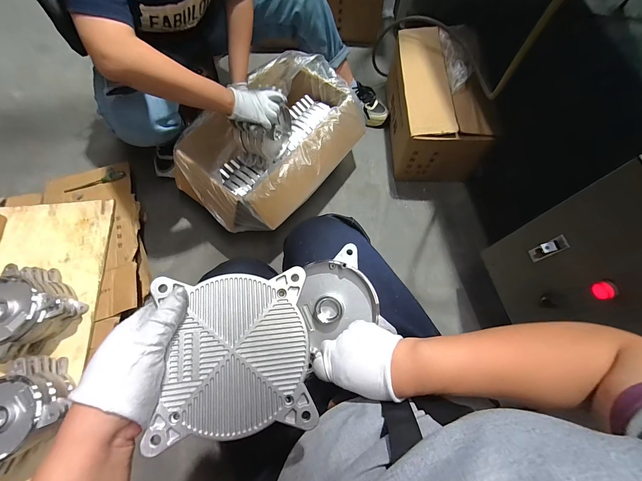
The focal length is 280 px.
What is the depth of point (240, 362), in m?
0.248
